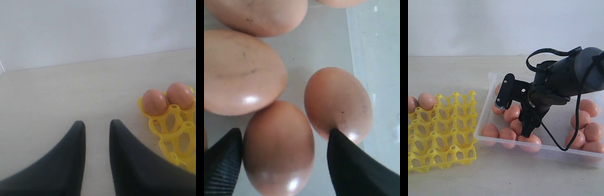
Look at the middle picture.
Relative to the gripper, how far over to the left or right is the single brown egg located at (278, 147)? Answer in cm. Left 0.4 cm.
